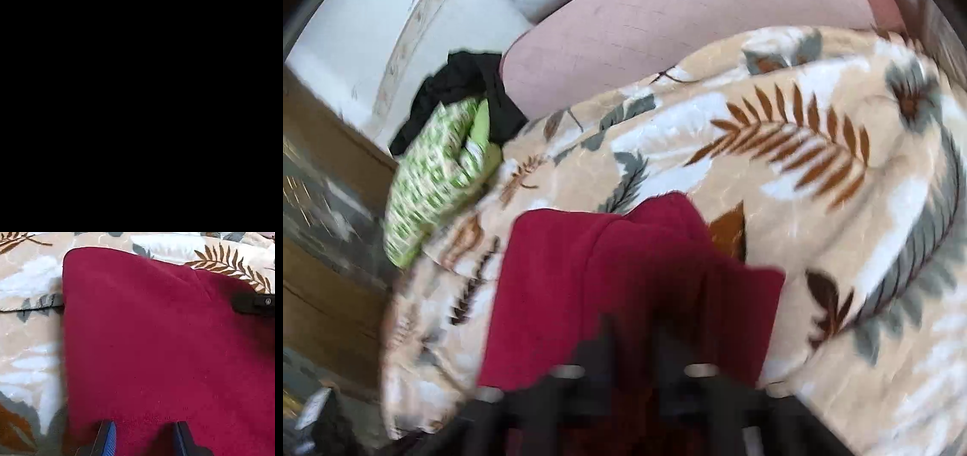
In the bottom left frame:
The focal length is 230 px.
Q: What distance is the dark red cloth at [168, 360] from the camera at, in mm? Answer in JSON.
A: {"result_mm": 140}
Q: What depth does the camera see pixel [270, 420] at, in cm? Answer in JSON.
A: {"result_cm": 12.5}
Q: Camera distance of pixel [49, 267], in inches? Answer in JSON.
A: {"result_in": 11.3}
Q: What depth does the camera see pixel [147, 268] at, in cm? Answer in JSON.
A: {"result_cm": 19.7}
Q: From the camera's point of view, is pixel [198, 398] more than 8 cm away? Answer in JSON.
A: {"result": true}
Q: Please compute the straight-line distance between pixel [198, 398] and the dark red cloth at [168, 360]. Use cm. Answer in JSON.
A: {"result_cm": 2.9}
